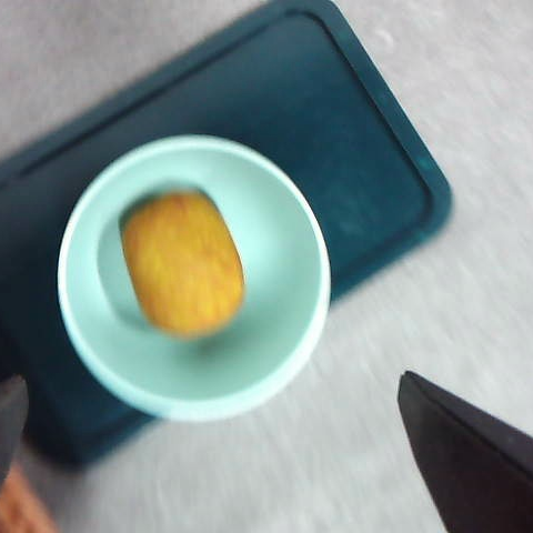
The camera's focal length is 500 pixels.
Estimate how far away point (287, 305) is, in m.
0.248
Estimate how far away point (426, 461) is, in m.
0.108
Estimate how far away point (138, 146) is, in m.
0.285
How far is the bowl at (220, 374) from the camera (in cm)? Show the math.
Real size ≈ 12.3 cm
Edges: (58, 278), (329, 278)
Apparent size = 329 - 58 = 271 px
Depth = focal length · real size / apparent size = 500 · 12.3 / 271 = 22.7 cm
